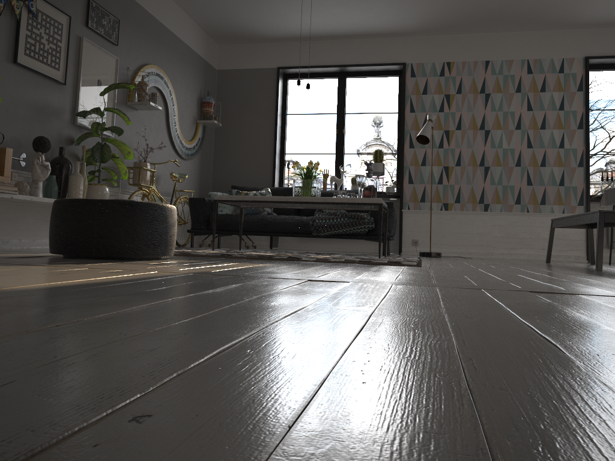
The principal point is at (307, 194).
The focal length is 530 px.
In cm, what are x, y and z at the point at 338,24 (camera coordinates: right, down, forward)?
(41, -224, 704)

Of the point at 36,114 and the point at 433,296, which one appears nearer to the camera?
the point at 433,296

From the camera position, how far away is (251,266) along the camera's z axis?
285cm

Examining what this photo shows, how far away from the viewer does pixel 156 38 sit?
241 inches

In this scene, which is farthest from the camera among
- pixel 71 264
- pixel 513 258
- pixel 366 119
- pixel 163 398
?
pixel 366 119

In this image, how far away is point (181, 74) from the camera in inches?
266

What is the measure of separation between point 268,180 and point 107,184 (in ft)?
9.06

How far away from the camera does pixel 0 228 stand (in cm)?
390

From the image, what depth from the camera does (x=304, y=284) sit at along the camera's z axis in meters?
1.89

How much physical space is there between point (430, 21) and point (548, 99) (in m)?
1.84

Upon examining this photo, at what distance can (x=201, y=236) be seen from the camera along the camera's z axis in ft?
24.5

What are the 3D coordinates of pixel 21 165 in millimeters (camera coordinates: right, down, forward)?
(-2063, -208, 3830)

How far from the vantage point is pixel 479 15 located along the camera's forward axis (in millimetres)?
6602

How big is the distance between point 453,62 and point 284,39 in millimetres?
2379

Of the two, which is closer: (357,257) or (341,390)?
(341,390)

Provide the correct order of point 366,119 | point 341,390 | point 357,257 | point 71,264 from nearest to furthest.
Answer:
point 341,390 < point 71,264 < point 357,257 < point 366,119

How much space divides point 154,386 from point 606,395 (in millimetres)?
481

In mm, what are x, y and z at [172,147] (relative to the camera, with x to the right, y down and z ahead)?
(-1670, -570, 6552)

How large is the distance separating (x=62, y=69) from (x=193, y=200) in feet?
6.74

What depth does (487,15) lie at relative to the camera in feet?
21.6

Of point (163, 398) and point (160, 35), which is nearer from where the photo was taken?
point (163, 398)

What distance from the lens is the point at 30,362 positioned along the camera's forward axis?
623 millimetres

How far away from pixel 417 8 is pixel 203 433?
6.68 metres
